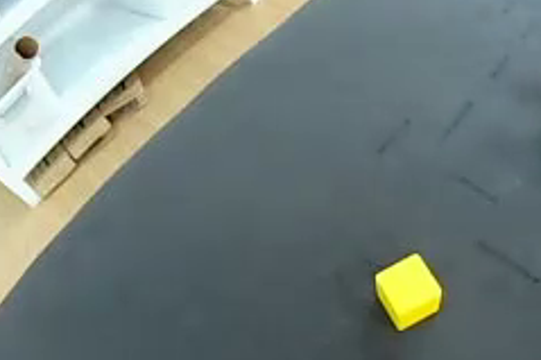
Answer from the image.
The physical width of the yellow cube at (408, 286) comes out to 1.3 in.
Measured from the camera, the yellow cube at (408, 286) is 10.9 in away.
